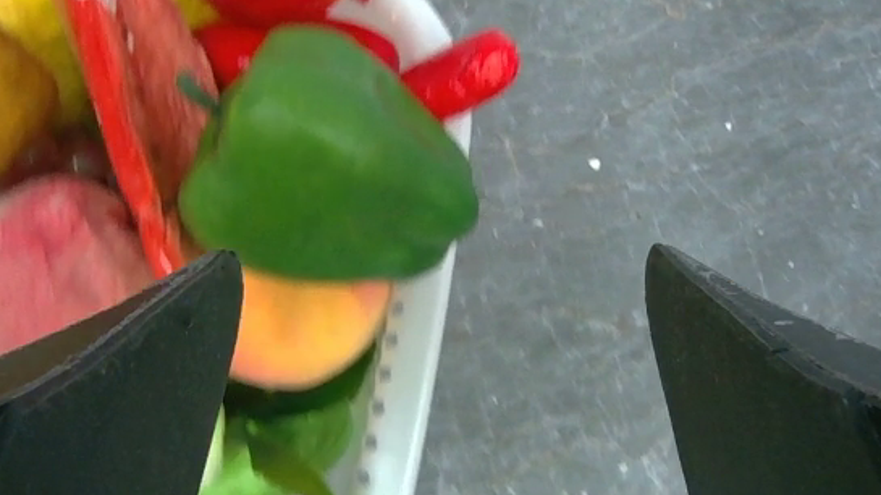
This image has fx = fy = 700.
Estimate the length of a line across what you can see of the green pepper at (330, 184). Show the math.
True size ≈ 6.9 cm
Opposite edges: (266, 272), (403, 85)
Size in the image = √((403 - 266)² + (272 - 85)²) = 232 px
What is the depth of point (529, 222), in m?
0.427
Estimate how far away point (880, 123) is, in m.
0.475
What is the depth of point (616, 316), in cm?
41.2
